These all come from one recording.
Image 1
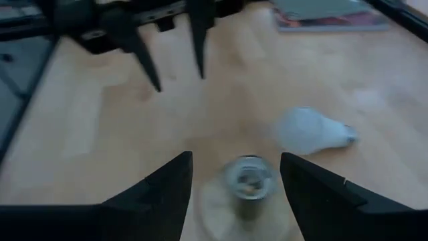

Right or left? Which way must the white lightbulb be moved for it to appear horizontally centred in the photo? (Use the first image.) Left
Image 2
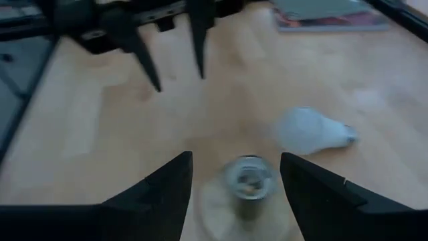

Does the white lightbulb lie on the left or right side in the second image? Right
